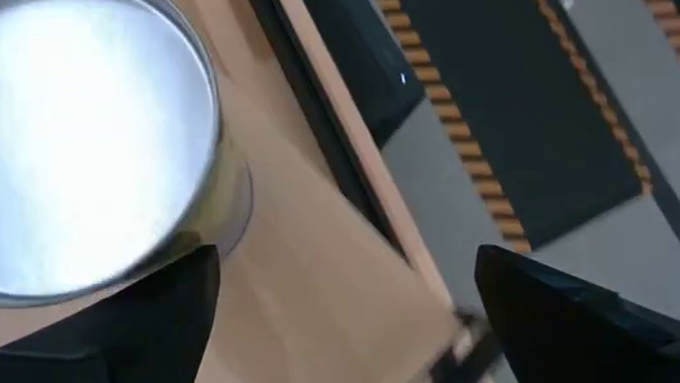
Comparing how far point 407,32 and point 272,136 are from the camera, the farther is point 407,32.
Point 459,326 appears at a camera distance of 18 cm.
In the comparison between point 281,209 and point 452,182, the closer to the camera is point 281,209.
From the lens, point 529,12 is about 128 cm away.
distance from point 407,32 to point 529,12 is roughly 39 cm
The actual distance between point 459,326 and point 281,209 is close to 9 cm.
